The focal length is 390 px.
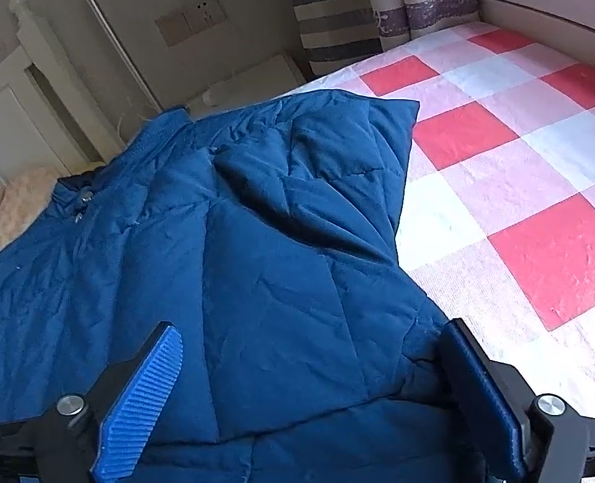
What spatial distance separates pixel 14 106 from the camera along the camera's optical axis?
2.731ft

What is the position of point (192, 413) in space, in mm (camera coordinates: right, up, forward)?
(-37, -60, 122)

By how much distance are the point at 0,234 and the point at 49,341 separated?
0.84m

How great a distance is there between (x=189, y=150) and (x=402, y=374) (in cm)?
23.9

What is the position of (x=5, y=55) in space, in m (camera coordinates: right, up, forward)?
(-0.822, 0.509, 0.753)

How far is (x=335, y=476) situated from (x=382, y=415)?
0.02 meters

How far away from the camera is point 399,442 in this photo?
9.4cm

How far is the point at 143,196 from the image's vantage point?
0.23 meters

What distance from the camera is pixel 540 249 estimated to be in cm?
13.8

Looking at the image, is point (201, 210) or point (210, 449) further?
point (201, 210)

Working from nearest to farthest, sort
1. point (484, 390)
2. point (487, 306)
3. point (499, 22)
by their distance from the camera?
point (484, 390), point (487, 306), point (499, 22)

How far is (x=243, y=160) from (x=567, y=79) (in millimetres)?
227

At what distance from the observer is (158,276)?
0.18 metres

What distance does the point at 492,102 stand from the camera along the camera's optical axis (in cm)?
21.8

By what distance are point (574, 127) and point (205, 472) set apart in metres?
0.24

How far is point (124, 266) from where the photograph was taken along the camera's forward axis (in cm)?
19.0

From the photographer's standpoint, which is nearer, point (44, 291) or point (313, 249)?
point (313, 249)

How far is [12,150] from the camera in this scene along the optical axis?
0.91 metres

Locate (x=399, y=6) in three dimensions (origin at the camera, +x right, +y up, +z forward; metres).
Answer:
(0.099, 0.232, 0.321)

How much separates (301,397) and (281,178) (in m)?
0.10

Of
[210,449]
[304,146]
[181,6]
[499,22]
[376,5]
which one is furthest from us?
[181,6]

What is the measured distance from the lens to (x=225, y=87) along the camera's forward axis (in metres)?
0.87

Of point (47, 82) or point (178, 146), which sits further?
point (47, 82)
